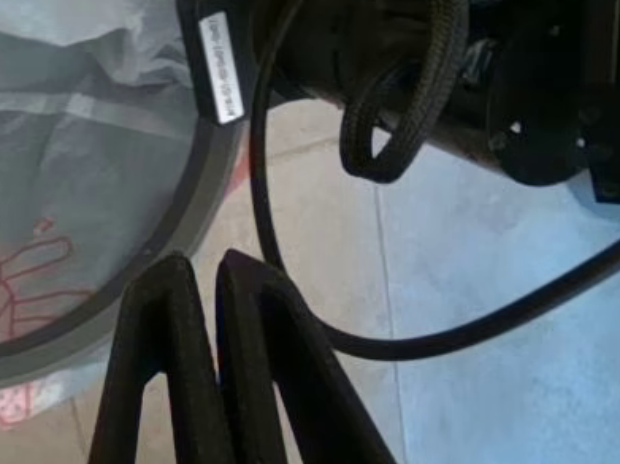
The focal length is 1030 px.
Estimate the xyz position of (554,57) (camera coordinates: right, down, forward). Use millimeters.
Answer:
(65, -48, 309)

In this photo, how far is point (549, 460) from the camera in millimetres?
1083

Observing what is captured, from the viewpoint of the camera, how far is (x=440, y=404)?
98.9 cm

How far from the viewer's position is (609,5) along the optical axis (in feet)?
0.967

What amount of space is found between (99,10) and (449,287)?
2.002 ft

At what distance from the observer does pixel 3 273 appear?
47.3 centimetres

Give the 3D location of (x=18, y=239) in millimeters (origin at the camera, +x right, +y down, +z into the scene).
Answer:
(-140, 3, 478)

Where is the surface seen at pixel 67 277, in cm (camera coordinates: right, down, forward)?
(-11.4, 2.1, 47.1)

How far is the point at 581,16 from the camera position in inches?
11.88

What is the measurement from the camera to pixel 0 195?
1.588ft

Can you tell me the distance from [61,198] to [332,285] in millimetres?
453

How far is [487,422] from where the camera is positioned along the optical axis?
1.027 metres

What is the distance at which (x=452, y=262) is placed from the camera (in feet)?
3.222

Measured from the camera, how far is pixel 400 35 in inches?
12.66
